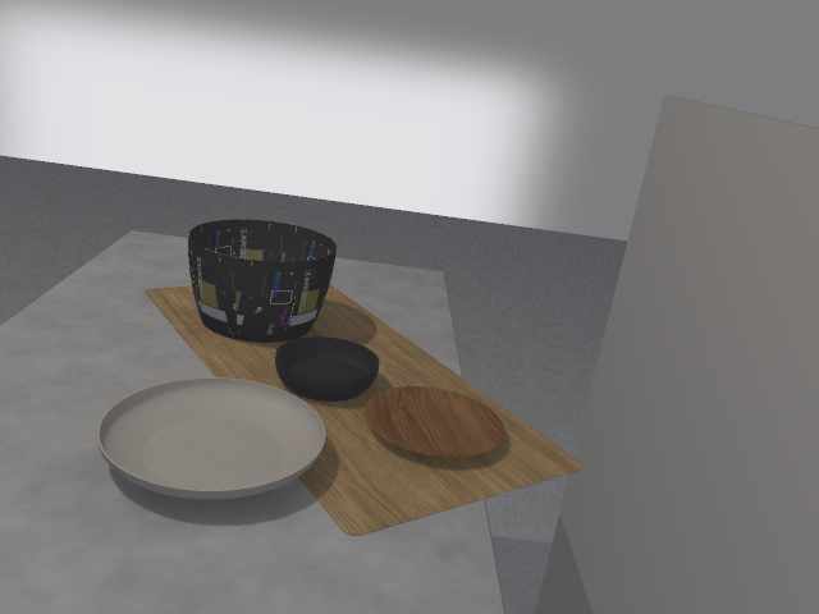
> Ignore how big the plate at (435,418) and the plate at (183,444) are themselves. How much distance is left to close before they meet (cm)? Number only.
5.8
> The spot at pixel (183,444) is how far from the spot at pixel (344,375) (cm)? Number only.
23.9
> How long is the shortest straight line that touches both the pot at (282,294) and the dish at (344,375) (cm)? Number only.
5.1
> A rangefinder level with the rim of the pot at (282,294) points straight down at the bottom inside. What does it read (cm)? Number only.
11.5
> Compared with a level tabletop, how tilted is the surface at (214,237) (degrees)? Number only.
86
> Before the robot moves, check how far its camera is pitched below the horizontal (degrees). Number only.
20
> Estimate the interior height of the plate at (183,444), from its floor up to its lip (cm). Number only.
2.7
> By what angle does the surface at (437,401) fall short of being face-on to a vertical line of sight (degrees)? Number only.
21
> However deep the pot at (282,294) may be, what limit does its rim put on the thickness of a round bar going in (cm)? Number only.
19.6
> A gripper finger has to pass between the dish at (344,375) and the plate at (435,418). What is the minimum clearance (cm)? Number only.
1.6
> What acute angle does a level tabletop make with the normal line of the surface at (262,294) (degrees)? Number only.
8
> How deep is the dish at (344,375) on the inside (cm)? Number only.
2.7
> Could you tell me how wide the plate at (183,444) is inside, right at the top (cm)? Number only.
20.7
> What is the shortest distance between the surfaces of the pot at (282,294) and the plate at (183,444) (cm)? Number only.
15.6
